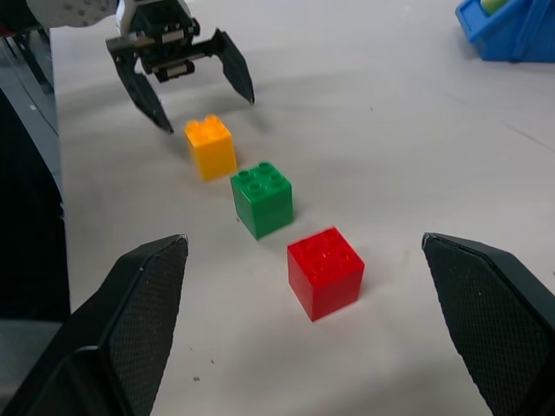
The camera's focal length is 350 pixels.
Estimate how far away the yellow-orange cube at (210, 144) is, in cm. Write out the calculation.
Physical size ~ 4.8 cm
Endpoints: (203, 121), (220, 176)
Size in pixels = sqrt((220 - 203)**2 + (176 - 121)**2) = 58 px
Distance from the camera = focal length * physical size / size in pixels = 350 * 4.8 / 58 = 29.0 cm
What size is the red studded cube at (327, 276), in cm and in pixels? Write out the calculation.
Physical size ~ 4.5 cm
Endpoints: (309, 237), (342, 307)
Size in pixels = sqrt((342 - 309)**2 + (307 - 237)**2) = 77 px
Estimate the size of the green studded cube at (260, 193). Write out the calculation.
Physical size ~ 4.6 cm
Endpoints: (249, 170), (278, 228)
Size in pixels = sqrt((278 - 249)**2 + (228 - 170)**2) = 65 px
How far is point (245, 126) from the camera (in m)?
0.344
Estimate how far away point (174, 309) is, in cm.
8.8
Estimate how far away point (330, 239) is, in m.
0.191
